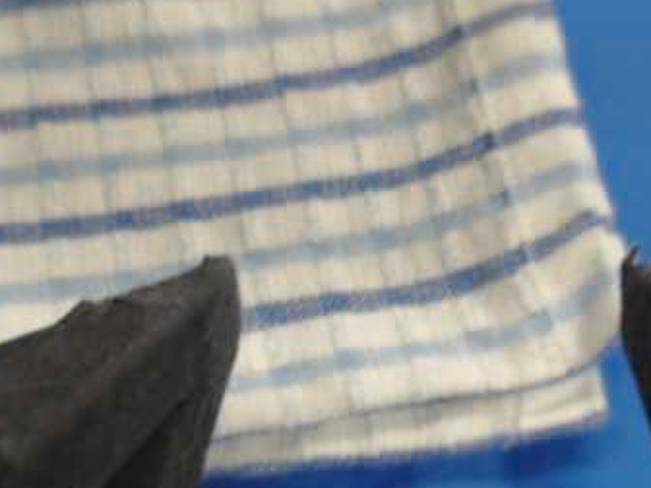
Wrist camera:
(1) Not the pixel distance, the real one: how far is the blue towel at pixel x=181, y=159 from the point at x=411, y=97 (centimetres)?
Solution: 5.4 cm
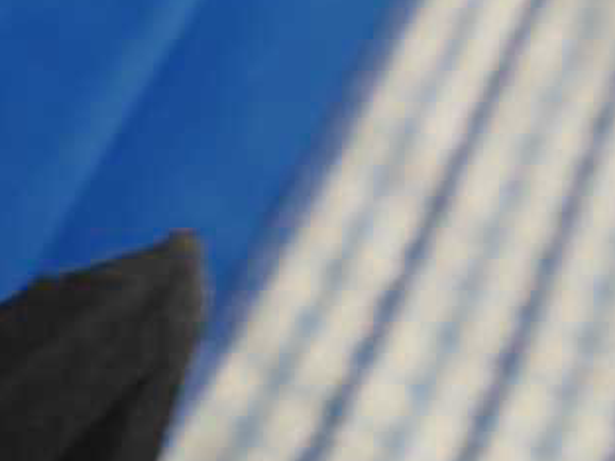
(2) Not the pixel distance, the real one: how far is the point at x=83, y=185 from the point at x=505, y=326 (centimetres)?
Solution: 9.7 cm
